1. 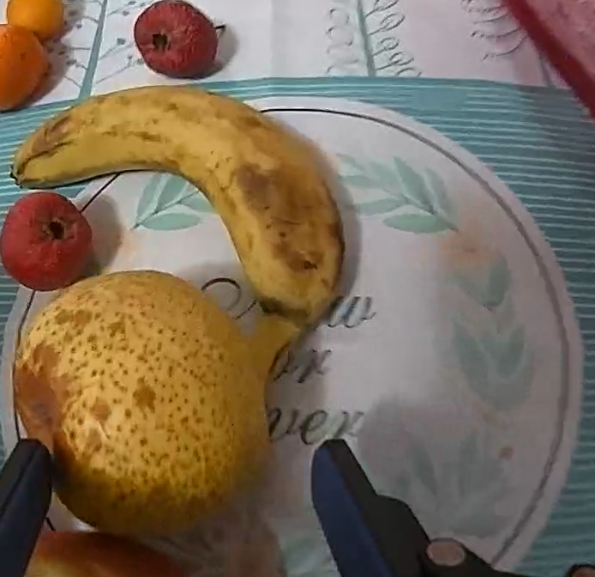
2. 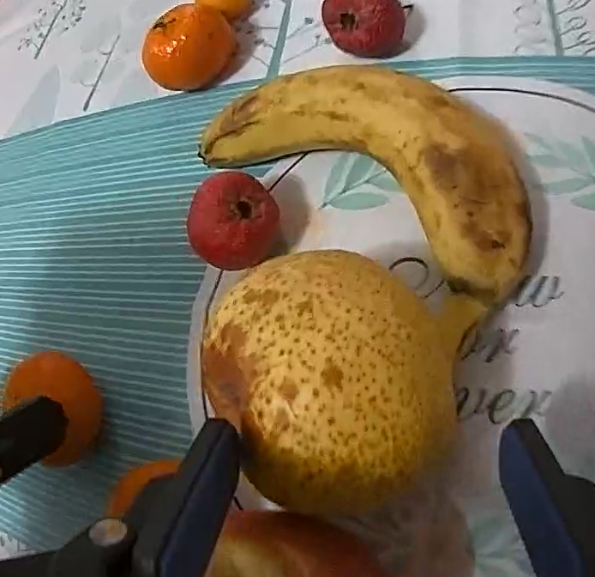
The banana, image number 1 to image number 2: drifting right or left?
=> right
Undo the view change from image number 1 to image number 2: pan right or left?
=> right
